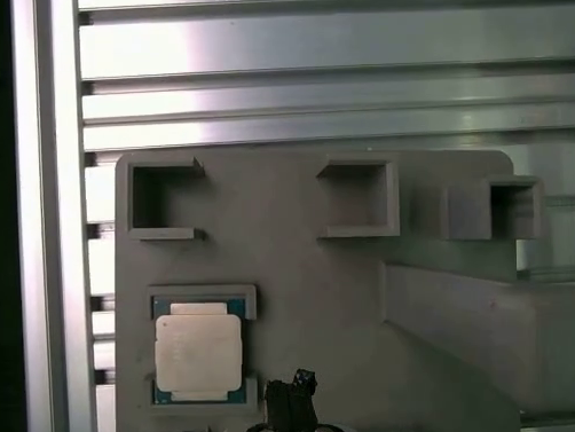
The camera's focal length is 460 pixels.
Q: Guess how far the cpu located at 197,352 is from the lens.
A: 22.3 cm
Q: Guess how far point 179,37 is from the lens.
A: 25.2 cm
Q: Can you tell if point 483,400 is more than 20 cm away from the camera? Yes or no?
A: yes
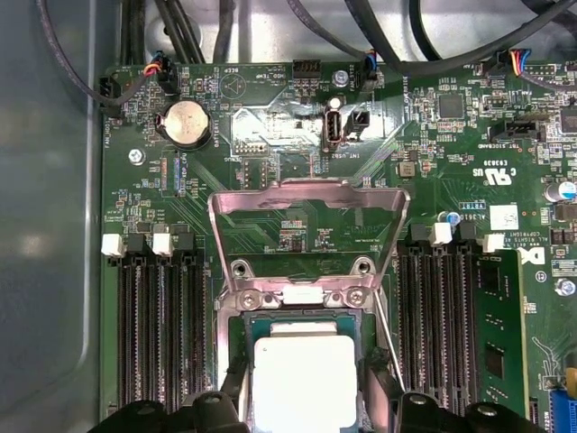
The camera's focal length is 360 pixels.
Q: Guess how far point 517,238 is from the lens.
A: 16.5 cm
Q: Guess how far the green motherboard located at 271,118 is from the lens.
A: 16.6 cm
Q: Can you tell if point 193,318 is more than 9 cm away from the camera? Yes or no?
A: yes
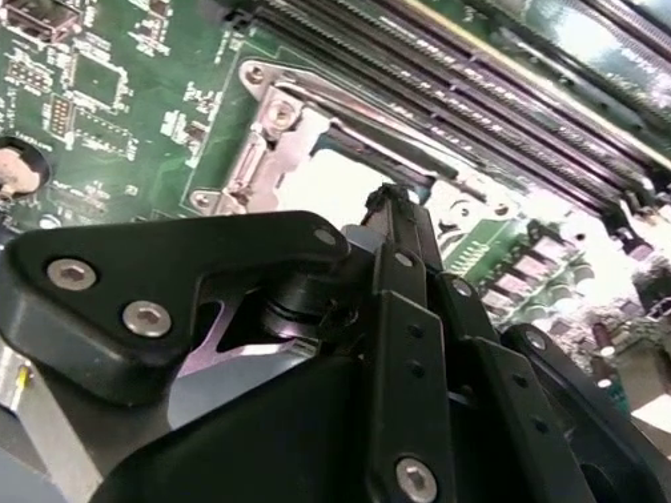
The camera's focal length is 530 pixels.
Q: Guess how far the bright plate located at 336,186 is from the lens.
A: 18.2 cm
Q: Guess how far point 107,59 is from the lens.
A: 17.2 cm
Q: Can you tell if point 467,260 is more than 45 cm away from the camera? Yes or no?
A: no
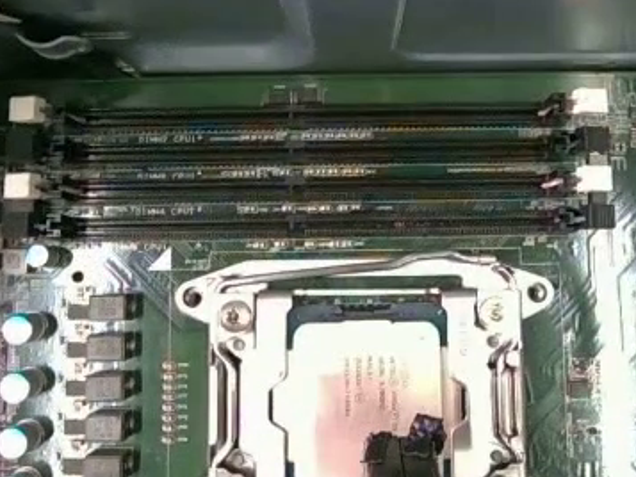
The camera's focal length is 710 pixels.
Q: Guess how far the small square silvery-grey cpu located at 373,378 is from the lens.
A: 18.8 cm
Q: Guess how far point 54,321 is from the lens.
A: 20.0 cm
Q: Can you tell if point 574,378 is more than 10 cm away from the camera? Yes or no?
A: yes
